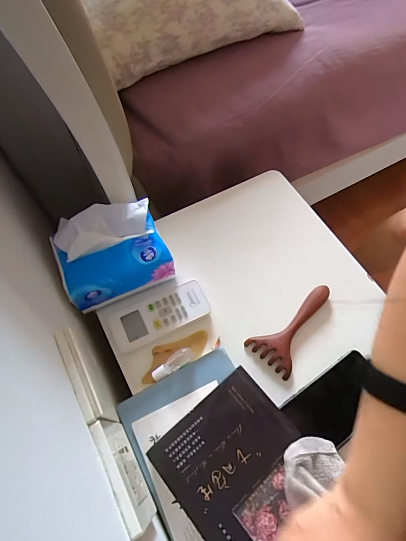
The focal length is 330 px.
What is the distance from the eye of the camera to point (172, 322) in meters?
0.428

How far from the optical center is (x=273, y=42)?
1.991ft

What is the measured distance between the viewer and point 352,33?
64.8 centimetres

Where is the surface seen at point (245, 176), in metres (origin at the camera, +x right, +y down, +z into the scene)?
(0.085, -0.189, 0.654)

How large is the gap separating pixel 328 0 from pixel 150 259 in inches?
27.66

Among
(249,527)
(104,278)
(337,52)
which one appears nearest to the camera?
(249,527)

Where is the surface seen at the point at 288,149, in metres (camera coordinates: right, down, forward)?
(0.173, -0.246, 0.662)

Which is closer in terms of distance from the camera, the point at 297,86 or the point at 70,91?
the point at 70,91

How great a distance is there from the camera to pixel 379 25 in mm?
659

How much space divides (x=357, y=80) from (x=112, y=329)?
0.643m

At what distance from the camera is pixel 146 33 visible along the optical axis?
0.506m

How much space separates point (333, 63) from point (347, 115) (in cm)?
12.1

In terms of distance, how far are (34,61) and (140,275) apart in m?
0.242

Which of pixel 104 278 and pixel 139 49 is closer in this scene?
pixel 104 278

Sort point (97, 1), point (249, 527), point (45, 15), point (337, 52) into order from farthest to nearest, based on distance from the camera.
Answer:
point (337, 52), point (97, 1), point (249, 527), point (45, 15)

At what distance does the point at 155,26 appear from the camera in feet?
1.665

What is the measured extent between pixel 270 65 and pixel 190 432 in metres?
0.601

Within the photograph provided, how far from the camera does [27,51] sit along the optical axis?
29.4 centimetres

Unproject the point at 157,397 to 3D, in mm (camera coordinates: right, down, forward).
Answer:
(-54, 151, 389)

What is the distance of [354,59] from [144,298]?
595 millimetres

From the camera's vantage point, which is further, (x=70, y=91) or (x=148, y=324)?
(x=148, y=324)

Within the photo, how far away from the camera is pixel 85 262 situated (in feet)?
1.310

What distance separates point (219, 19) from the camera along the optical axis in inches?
21.07
